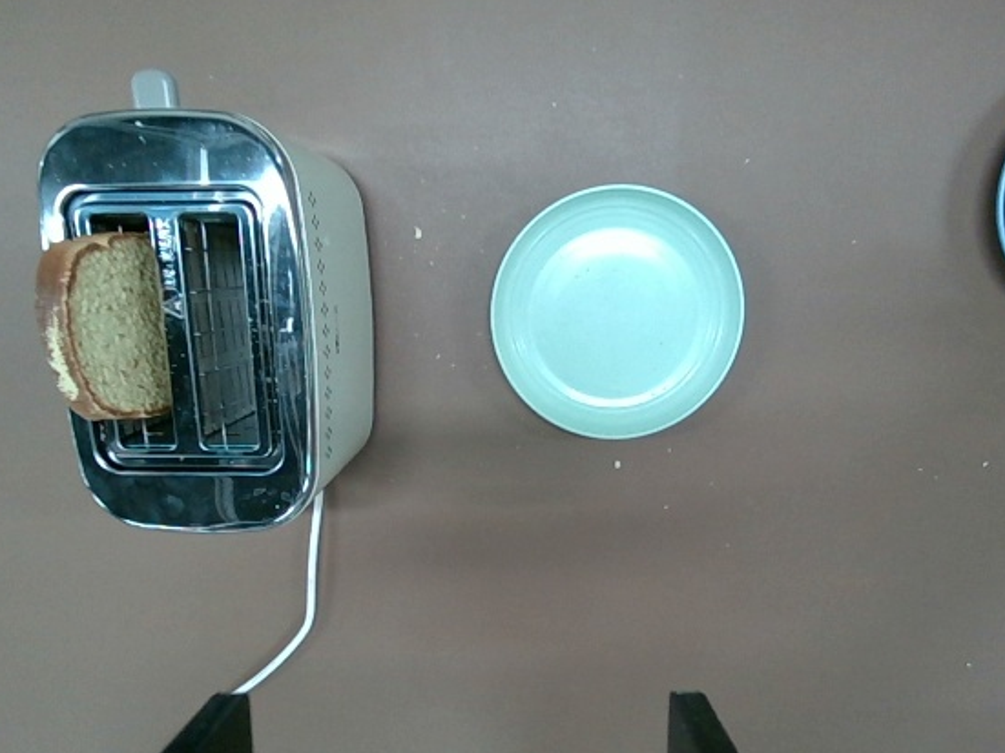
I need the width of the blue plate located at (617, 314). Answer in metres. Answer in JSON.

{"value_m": 0.198}

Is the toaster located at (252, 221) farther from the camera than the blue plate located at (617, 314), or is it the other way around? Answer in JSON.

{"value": "blue plate"}

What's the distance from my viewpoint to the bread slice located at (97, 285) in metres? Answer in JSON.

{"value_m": 0.383}

